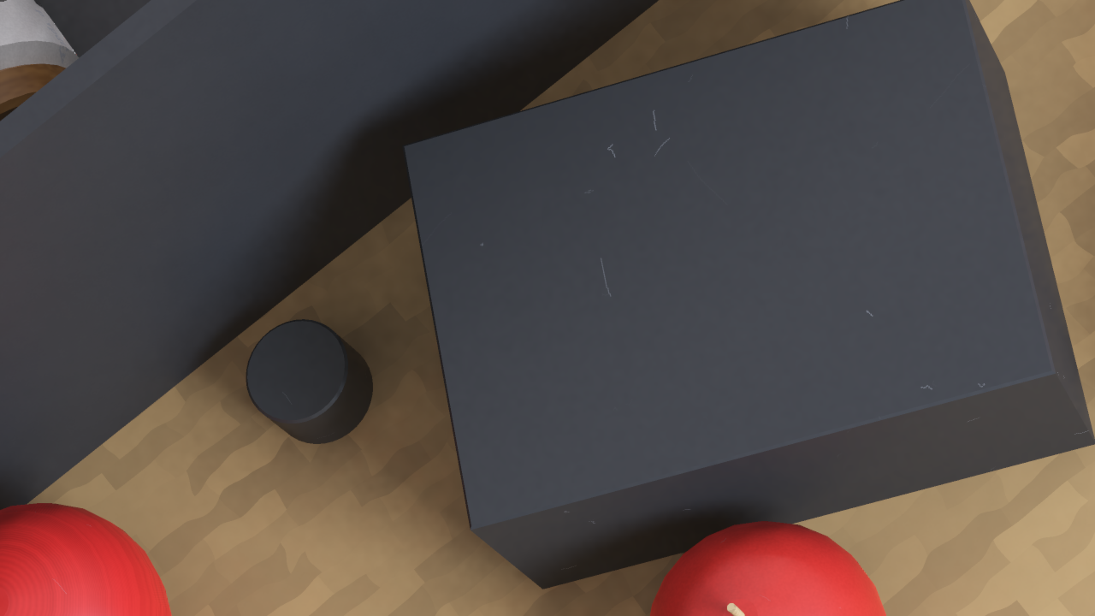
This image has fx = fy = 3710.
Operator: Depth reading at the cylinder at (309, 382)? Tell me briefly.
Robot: It's about 112.9 centimeters away.
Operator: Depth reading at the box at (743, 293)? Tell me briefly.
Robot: It's about 104.4 centimeters away.
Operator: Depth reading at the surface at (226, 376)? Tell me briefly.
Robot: It's about 116.5 centimeters away.
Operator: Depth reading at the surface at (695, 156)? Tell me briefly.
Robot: It's about 106.2 centimeters away.
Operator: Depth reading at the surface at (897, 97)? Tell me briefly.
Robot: It's about 104.9 centimeters away.
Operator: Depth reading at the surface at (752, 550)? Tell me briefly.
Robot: It's about 103.5 centimeters away.
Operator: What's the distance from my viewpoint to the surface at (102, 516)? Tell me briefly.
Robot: Around 116.3 centimeters.
